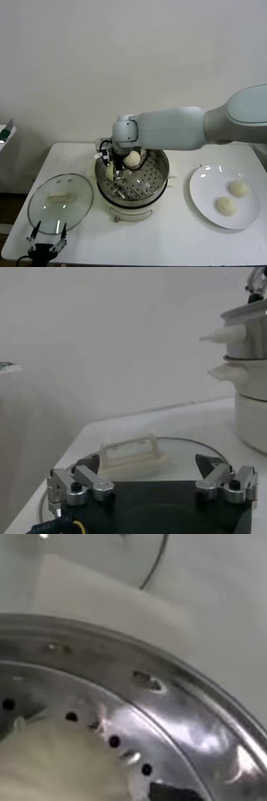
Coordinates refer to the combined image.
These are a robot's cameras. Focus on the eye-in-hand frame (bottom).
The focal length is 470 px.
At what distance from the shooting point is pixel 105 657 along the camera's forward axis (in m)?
0.240

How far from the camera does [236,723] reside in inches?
9.68

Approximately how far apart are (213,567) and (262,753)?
28.6 centimetres

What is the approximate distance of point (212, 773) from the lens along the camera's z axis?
257mm

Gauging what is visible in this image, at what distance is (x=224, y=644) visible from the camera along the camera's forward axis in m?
0.489

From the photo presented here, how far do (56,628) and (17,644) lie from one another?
0.018 meters

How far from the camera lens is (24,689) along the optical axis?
0.250 meters

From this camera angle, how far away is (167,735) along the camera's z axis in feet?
0.835

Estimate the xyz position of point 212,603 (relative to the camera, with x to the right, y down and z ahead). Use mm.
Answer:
(73, -63, 490)

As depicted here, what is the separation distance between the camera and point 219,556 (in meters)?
0.503

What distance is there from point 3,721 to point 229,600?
1.032ft

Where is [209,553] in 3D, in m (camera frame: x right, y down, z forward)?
(0.072, -0.113, 0.499)

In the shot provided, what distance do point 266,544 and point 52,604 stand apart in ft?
1.223

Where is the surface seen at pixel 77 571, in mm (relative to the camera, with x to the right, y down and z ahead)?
(-27, -45, 223)

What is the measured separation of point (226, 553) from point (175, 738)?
0.994 ft

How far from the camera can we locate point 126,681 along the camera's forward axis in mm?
246

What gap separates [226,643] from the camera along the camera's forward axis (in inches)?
19.27
